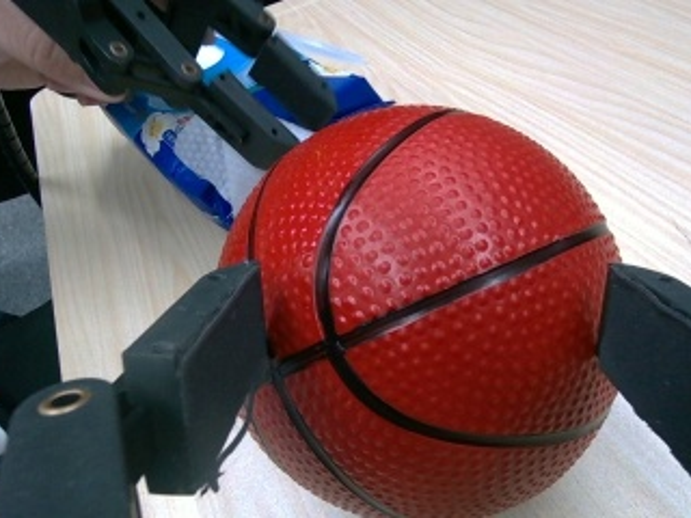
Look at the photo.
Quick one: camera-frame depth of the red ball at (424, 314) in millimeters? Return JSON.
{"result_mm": 83}
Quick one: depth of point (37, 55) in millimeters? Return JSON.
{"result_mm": 199}
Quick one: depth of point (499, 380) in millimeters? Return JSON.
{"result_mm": 84}
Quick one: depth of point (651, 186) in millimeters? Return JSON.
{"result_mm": 244}
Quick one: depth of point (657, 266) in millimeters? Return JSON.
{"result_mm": 212}
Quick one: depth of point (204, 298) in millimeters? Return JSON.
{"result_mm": 77}
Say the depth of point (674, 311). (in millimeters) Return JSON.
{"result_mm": 67}
